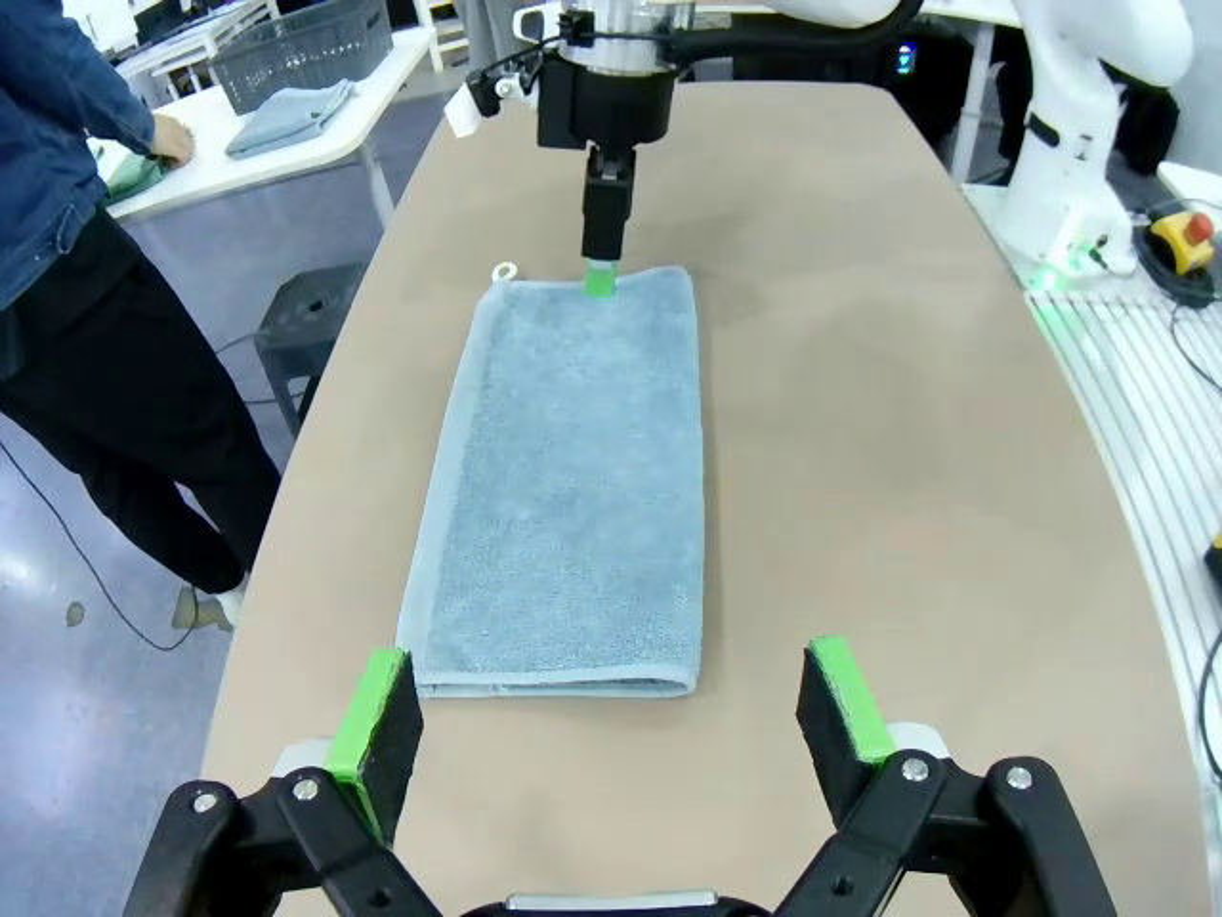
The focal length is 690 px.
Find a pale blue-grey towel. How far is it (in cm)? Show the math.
Position in the image: (564, 480)
Edge pixels: (430, 482), (701, 482)
Span in pixels = 701 - 430 = 271 px
Real span ≈ 17.9 cm
Depth = focal length * real span / span in pixels = 690 * 17.9 / 271 = 45.6 cm
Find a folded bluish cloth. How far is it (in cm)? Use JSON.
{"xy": [289, 119], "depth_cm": 84.6}
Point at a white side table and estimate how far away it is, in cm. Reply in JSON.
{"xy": [384, 86], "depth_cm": 98.3}
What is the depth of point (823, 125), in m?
0.718
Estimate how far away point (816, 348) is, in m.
0.499
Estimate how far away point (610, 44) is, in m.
0.374
